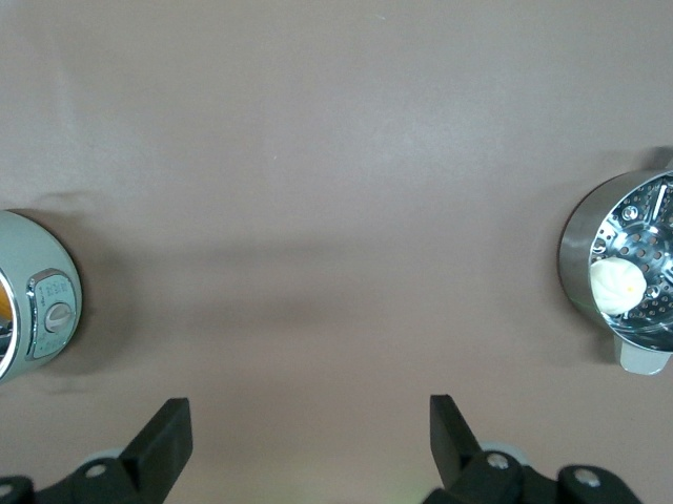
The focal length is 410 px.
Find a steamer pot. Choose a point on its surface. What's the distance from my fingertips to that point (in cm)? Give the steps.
Where the fingertips would meet: at (312, 401), depth ≈ 16.4 cm
Steamer pot: at (654, 267), depth ≈ 57.8 cm
Ahead = object depth - fingertip depth = 57.8 - 16.4 = 41.4 cm
Right of the fingertips ≈ 46.4 cm
Down from the fingertips ≈ -4.0 cm
Distance = √(ahead² + right² + down²) = √(41.4² + 46.4² + (-4.0)²) = 62.3 cm
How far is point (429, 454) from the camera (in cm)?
64.9
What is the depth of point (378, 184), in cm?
57.6
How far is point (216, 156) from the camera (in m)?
0.580
